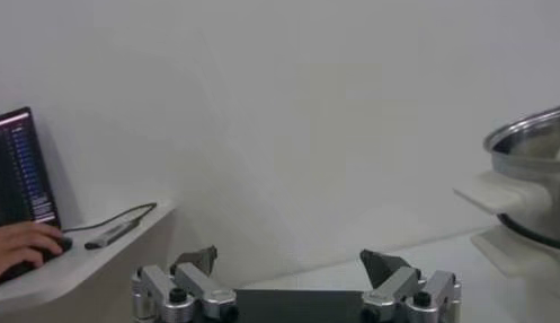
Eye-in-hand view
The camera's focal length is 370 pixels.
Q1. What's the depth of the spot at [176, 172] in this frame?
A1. 72.5 centimetres.

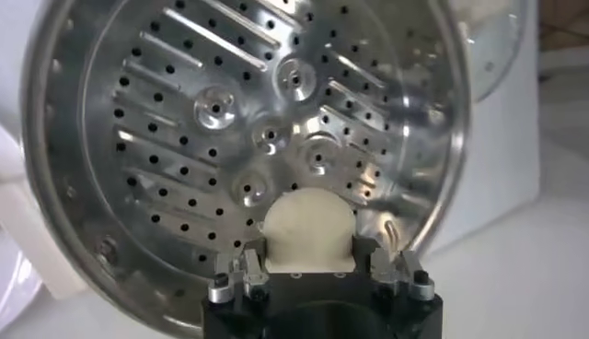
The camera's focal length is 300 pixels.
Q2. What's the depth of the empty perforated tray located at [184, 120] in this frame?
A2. 23.3 centimetres.

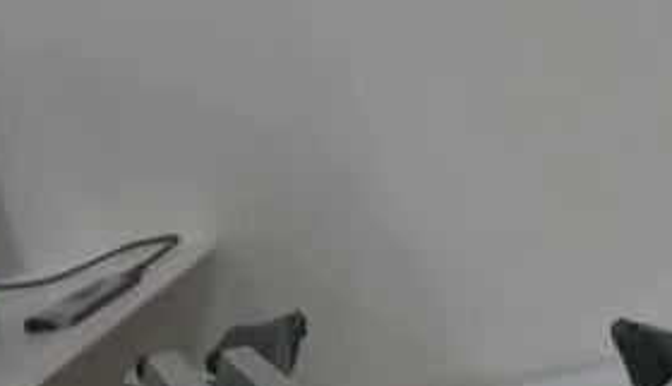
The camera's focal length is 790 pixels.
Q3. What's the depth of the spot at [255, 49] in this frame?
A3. 71.7 centimetres.

